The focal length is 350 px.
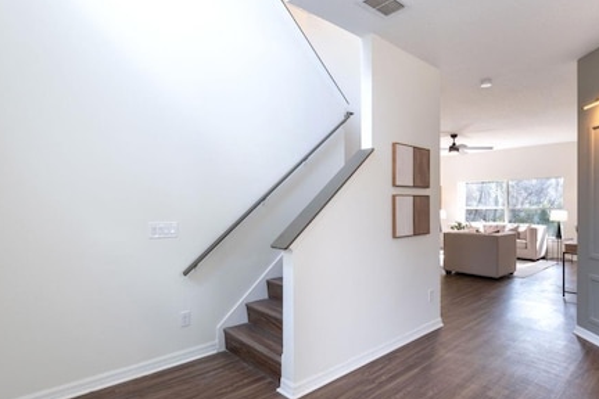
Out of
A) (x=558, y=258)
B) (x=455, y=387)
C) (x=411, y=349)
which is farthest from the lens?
(x=558, y=258)

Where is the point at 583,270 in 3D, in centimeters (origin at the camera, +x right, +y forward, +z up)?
(282, 318, -71)

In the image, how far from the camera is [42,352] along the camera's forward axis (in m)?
2.48

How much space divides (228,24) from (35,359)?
118 inches

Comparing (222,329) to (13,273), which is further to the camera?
(222,329)

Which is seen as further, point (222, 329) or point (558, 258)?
point (558, 258)

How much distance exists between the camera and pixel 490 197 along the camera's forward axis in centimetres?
992

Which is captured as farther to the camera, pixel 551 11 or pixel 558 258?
pixel 558 258

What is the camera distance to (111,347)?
272 centimetres

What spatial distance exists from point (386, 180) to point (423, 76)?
122cm

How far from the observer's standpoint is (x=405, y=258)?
3258 mm

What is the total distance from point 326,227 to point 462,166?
30.6 feet

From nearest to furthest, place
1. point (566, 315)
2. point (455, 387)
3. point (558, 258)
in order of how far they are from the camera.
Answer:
point (455, 387), point (566, 315), point (558, 258)

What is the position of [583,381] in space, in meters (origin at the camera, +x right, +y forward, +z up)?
(2.10, 2.34, -1.35)

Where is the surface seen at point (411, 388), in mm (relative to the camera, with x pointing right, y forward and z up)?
(811, 2408, -1365)

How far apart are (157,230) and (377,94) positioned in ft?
7.00

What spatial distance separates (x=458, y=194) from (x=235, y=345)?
9440 mm

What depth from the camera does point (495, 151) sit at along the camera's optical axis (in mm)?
9644

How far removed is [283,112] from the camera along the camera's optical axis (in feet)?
12.1

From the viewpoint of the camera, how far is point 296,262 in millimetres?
2441

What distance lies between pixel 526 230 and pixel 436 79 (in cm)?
605

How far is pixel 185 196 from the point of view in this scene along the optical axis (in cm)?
309

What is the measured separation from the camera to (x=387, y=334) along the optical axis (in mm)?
3040
